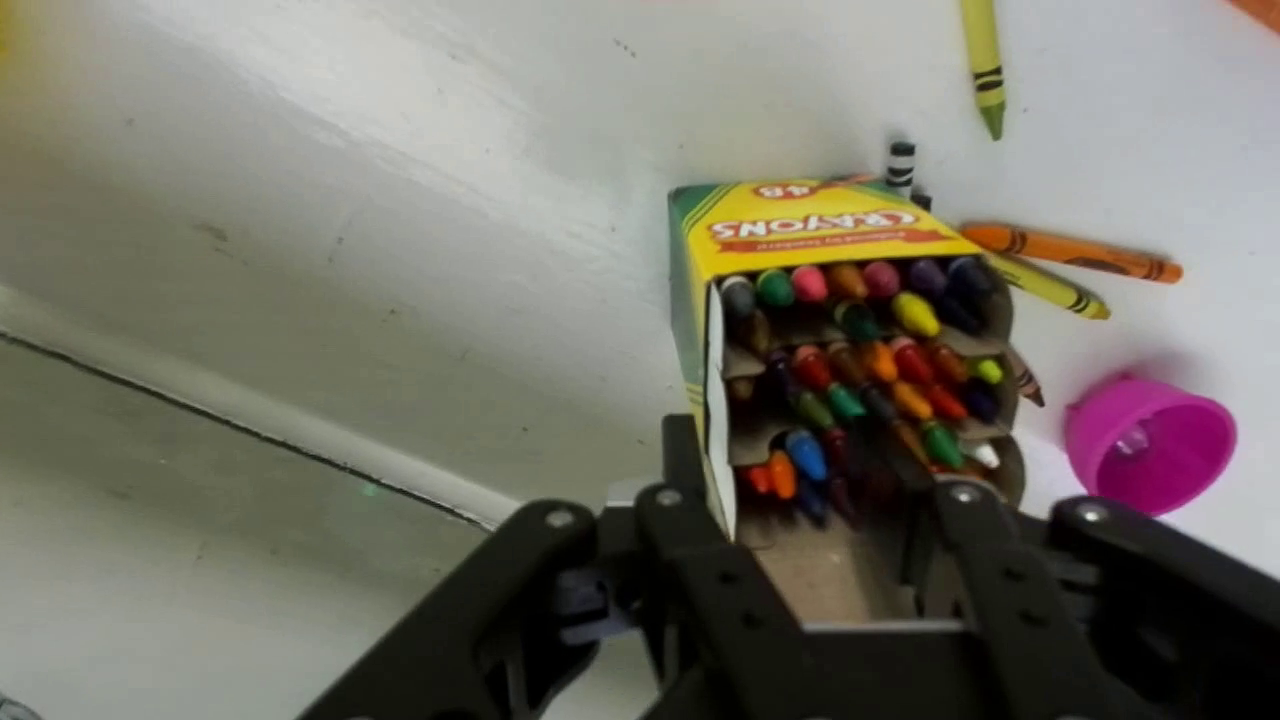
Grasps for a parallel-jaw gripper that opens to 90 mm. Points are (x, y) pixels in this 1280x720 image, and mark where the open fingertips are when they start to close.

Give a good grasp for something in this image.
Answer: [[1108, 495], [1172, 353]]

